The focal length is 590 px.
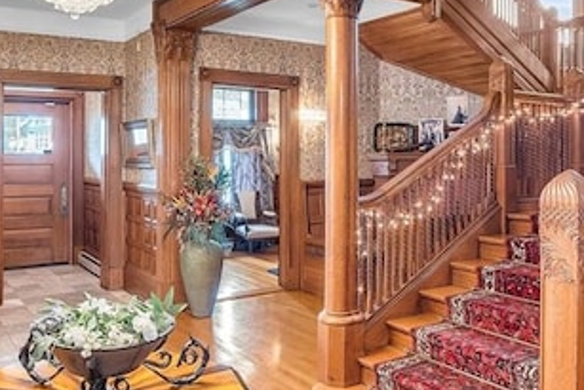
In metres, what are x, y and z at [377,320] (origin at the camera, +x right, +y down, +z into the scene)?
(0.51, 0.78, 3.85)

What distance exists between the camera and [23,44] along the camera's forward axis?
5624mm

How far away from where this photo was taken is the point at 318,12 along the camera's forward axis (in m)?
6.05

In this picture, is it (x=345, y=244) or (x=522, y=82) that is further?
(x=522, y=82)

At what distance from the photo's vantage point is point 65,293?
20.4 ft

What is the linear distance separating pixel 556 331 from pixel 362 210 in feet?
4.66

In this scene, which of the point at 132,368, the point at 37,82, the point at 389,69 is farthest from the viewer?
the point at 389,69

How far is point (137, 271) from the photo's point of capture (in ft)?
20.1

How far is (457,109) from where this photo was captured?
6.87m

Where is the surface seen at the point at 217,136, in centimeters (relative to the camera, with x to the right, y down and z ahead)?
(-124, -97, 952)

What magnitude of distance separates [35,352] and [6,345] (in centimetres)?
298

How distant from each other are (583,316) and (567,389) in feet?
0.97

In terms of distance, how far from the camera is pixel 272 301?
19.9 feet

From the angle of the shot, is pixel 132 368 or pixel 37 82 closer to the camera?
pixel 132 368

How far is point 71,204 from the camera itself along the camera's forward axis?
7819 millimetres

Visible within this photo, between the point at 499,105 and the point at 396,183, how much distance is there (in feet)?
3.71

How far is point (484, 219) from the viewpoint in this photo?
174 inches

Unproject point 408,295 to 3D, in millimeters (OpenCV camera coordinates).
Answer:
(733, 649, 4020)

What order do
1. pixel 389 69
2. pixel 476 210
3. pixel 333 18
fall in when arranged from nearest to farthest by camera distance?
1. pixel 333 18
2. pixel 476 210
3. pixel 389 69

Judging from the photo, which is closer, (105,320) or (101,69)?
(105,320)

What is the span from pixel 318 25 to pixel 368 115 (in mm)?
1214

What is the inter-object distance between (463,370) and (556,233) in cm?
123

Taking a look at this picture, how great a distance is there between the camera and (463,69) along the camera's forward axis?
6.26 meters
